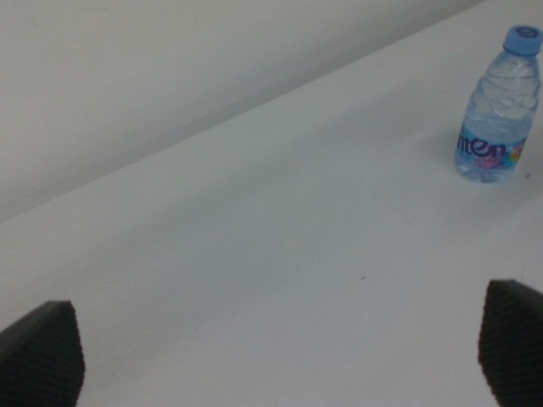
Q: Give me the depth of pixel (485, 27).
A: 29.9 inches.
Q: Range to pixel (315, 374)?
A: 16.6 inches.
Q: Would you say pixel (353, 85) is behind pixel (123, 266), depth-wise, from the camera's view? Return a boolean.
A: True
Q: How far does the camera sit from pixel (216, 279)?
A: 19.5 inches.
Q: Now determine: pixel (362, 355) or pixel (68, 50), which is farther from the camera?
A: Pixel (68, 50).
Q: Straight-line distance, pixel (485, 27) to pixel (123, 266)?
A: 24.2 inches.
Q: Measure the straight-line distance from pixel (315, 374) to pixel (353, 85).
A: 16.3 inches.
